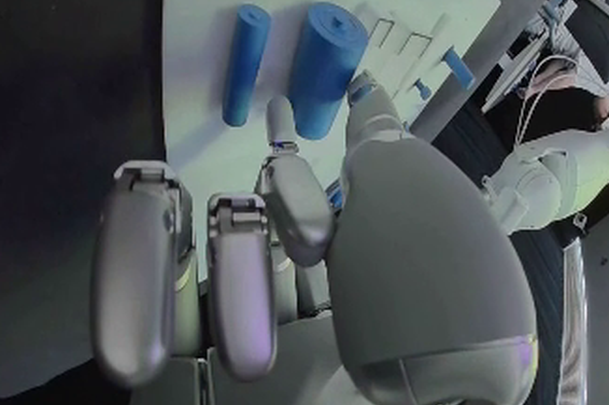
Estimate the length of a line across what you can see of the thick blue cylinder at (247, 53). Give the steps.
Actual size ≈ 5.0 cm
Edges: (234, 126), (256, 7)
Size in the image = sqrt((256 - 234)^2 + (126 - 7)^2) = 121 px
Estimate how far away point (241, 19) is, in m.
0.087
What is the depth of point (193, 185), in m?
0.156
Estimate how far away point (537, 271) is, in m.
1.634
